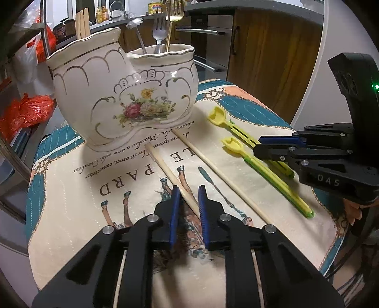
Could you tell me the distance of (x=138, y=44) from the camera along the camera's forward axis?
3.524 ft

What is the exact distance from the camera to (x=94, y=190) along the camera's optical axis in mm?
125

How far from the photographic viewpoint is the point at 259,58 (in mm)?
413

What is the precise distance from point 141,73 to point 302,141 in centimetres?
18.1

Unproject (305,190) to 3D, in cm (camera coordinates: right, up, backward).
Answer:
(13.6, -4.1, -12.3)

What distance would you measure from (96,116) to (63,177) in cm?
9.5

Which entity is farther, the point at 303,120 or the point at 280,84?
the point at 280,84

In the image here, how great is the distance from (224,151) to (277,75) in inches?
17.79

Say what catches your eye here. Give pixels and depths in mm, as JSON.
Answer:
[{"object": "two-pot ceramic holder", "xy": [123, 99], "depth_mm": 123}, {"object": "printed cloth", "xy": [70, 189], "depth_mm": 122}]

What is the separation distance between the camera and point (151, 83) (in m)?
0.128

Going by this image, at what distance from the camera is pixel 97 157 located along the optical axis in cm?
15.2

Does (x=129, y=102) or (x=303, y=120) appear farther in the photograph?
(x=303, y=120)

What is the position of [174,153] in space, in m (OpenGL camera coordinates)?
(-0.015, 0.002, -0.158)

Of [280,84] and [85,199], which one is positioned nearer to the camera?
[85,199]

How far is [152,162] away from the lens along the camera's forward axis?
0.150m

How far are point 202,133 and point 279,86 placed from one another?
0.436 m

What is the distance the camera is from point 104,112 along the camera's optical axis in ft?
0.379

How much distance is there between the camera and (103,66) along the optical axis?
0.091 m
